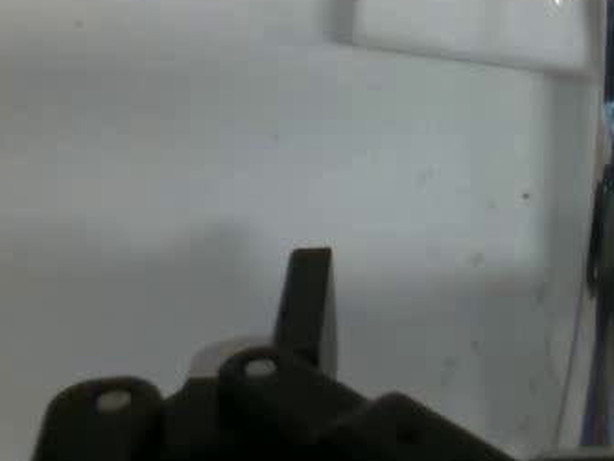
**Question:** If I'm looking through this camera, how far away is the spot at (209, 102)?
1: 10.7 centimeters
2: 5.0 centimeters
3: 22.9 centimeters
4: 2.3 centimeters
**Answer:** 3: 22.9 centimeters

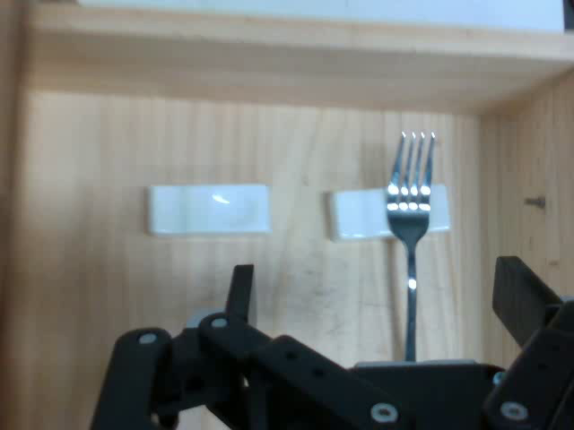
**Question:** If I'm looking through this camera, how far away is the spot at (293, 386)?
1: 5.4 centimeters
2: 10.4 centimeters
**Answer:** 2: 10.4 centimeters

